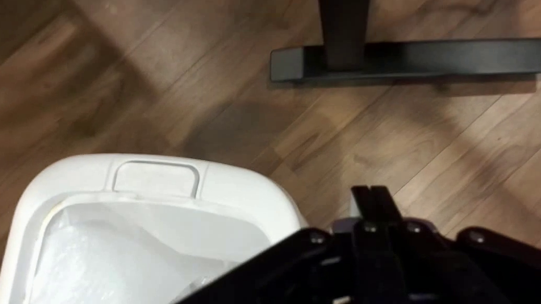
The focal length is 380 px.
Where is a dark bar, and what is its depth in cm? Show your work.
Pixel: (499, 56)
Edge pixels: (417, 42), (419, 77)
Size in the image = √((419 - 417)² + (77 - 42)²) = 35 px
Physical size ≈ 8.4 cm
Distance from the camera = focal length · physical size / size in the image = 380 · 8.4 / 35 = 91.2 cm
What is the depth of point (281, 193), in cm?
38.1
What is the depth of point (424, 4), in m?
0.98
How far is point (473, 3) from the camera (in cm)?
96.9
